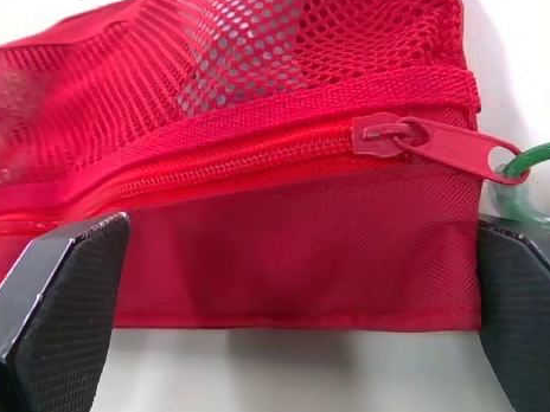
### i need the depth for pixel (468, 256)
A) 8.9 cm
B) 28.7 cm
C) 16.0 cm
A

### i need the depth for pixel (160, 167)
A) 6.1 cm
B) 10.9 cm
B

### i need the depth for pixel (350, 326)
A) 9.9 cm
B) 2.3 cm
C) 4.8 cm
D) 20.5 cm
A

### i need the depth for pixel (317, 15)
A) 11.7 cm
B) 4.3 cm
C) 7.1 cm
A

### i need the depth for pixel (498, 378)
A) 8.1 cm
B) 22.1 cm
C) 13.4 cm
A

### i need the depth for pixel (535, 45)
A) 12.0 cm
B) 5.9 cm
A

